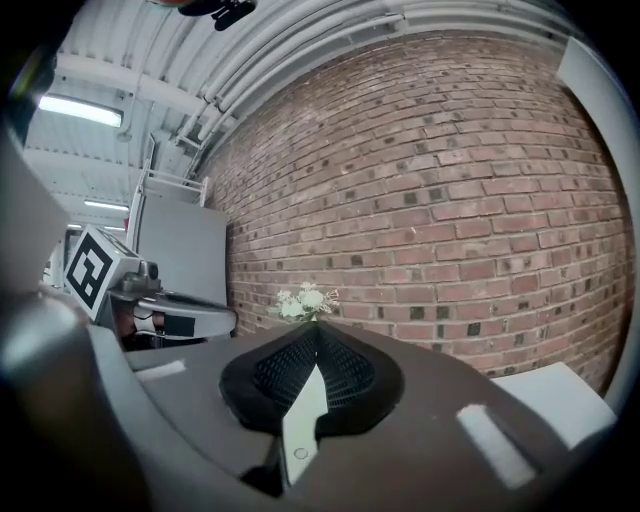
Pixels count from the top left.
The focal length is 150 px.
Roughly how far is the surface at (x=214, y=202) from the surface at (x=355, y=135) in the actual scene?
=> roughly 127.2 cm
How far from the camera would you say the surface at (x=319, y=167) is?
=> Estimated at 60.0 cm.
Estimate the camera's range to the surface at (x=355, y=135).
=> That's 52.0 cm.
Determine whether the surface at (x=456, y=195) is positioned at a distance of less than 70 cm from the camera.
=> Yes
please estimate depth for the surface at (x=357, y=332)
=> 8.8 cm.
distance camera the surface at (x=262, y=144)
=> Looks like 84.8 cm.
